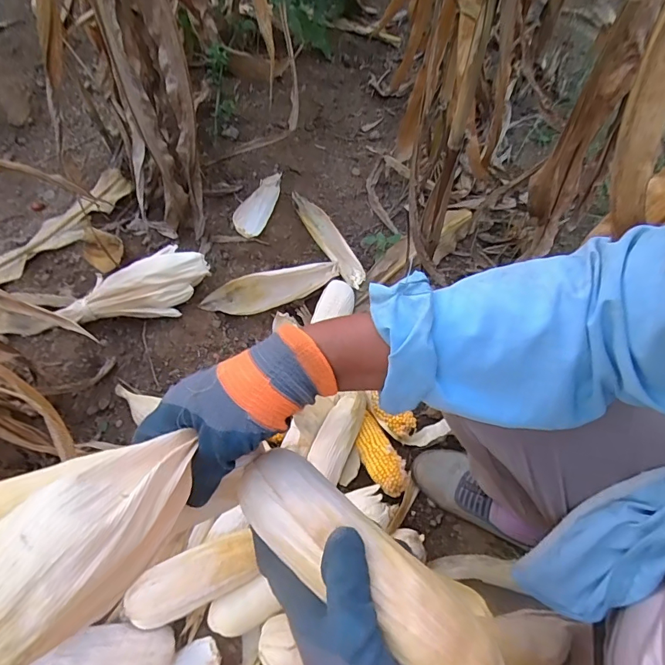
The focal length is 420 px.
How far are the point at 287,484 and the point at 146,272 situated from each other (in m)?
0.54

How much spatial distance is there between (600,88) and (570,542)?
0.52 m

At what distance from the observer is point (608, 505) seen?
1.116ft

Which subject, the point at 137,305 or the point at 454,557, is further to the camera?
the point at 137,305

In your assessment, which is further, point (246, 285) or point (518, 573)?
point (246, 285)

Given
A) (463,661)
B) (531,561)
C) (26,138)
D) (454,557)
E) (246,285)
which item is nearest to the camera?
(463,661)

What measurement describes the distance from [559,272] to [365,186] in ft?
2.62

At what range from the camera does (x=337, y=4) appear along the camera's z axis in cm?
124.4

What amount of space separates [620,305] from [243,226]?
0.75 metres

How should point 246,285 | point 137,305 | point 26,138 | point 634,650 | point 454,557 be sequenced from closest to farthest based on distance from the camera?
point 634,650, point 454,557, point 137,305, point 246,285, point 26,138

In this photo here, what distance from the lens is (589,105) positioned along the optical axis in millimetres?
539

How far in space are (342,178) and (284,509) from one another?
2.952ft

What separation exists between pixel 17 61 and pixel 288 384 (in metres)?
1.43

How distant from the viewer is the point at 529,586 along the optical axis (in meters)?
0.37

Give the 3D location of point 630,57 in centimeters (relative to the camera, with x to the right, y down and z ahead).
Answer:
(34.7, -32.0, 49.3)

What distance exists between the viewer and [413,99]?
0.90 m

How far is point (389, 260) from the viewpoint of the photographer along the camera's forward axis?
2.878ft

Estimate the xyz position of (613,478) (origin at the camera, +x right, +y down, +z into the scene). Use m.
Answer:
(0.231, 0.120, 0.348)

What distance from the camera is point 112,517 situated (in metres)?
0.19

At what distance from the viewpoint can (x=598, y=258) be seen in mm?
273

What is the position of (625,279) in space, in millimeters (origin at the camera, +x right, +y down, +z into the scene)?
(177, -32, 257)

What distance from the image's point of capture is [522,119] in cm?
108.4

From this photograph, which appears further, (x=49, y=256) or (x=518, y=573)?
(x=49, y=256)
